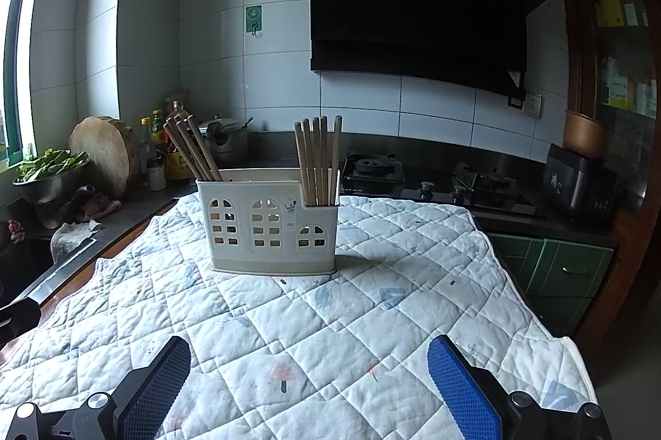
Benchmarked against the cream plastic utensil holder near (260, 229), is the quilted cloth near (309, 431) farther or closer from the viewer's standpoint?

Closer.

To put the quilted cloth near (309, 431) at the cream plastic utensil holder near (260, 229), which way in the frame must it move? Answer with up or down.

Up.

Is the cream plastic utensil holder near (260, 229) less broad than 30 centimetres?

Yes.

